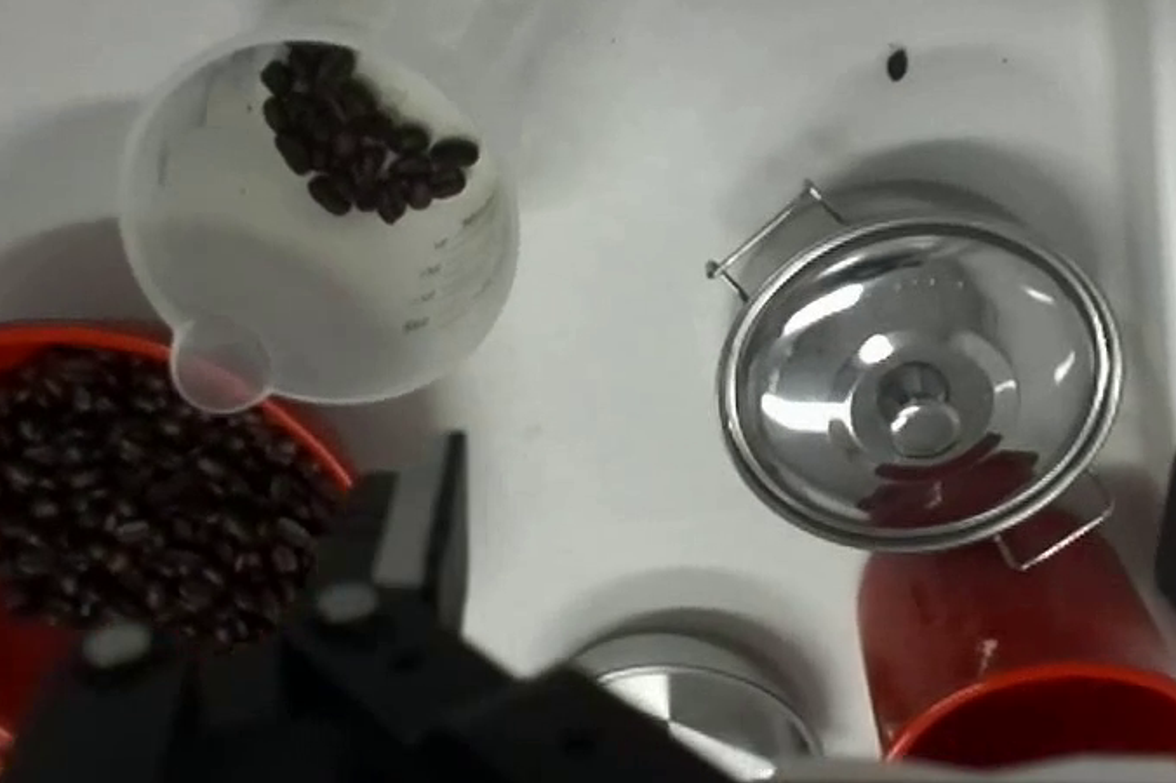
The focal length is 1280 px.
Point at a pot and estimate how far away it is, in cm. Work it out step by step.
Position in the image: (921, 369)
Opposite edges: (724, 351), (1121, 391)
Size in pixels = √((1121 − 724)² + (391 − 351)²) = 399 px
Actual size ≈ 10.3 cm
Depth = focal length × actual size / size in pixels = 1280 × 10.3 / 399 = 33.0 cm
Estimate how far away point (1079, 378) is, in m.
0.327
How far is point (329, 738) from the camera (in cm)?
11.3
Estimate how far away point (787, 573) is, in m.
0.403
